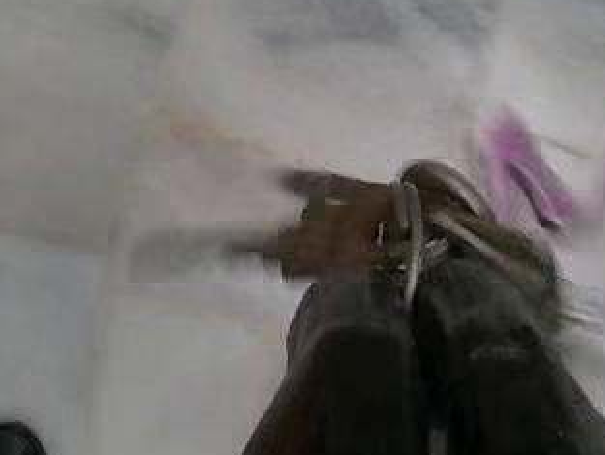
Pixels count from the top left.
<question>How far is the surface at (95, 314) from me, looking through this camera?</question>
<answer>0.689 metres</answer>
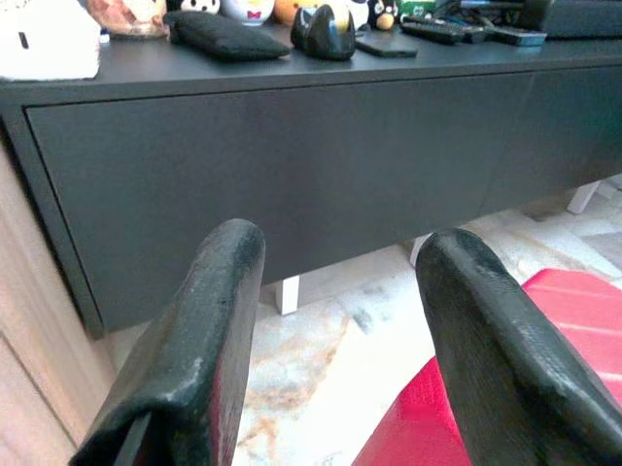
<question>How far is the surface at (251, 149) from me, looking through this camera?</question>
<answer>0.513 metres</answer>
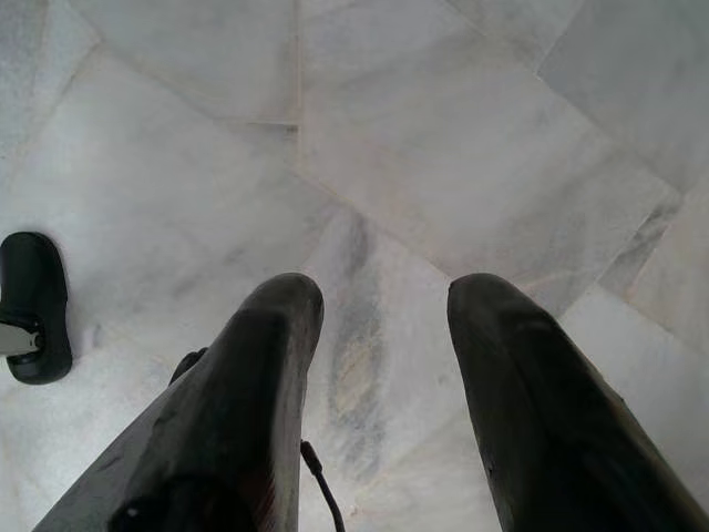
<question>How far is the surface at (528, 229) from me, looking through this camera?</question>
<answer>0.683 metres</answer>
